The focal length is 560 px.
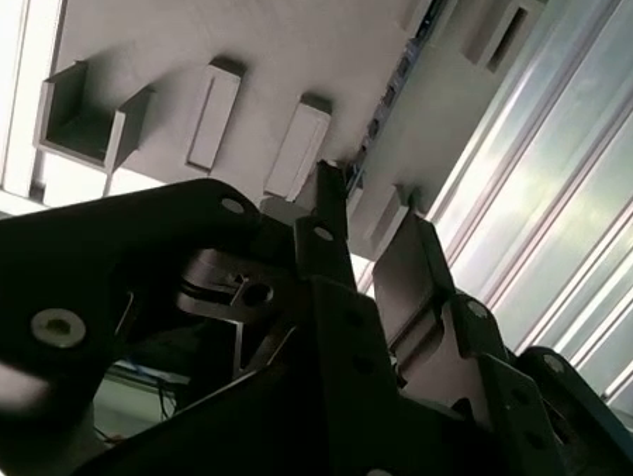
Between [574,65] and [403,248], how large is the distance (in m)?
0.19

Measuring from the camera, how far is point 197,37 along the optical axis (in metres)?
0.27

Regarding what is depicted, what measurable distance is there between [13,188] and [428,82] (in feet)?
0.78

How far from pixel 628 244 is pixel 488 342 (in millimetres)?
262

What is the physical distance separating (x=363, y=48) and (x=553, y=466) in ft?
0.76

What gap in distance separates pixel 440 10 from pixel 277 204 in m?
0.16

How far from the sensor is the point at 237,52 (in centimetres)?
27.5

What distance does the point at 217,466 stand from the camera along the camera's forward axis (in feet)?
0.21

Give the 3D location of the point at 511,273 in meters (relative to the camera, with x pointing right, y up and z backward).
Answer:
(0.120, -0.022, -0.339)

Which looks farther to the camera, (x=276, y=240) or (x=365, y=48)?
(x=365, y=48)

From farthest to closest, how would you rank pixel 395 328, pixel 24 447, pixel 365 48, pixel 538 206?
pixel 538 206 → pixel 365 48 → pixel 395 328 → pixel 24 447

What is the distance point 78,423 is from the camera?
0.07 m

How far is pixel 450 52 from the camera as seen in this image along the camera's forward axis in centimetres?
27.2

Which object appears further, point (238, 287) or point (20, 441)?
point (238, 287)

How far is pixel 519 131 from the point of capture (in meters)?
0.30

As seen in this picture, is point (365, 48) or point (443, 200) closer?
point (365, 48)

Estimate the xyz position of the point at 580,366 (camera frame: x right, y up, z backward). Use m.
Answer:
(0.180, -0.088, -0.372)

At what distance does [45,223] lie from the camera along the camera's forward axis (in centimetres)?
8.4

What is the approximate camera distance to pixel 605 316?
13.83 inches

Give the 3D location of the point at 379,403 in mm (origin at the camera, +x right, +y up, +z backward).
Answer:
(9, -23, -76)

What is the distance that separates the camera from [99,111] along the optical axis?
0.29 m

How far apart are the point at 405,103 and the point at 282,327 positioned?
208 millimetres

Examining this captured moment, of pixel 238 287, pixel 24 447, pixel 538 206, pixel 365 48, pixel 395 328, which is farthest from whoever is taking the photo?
pixel 538 206
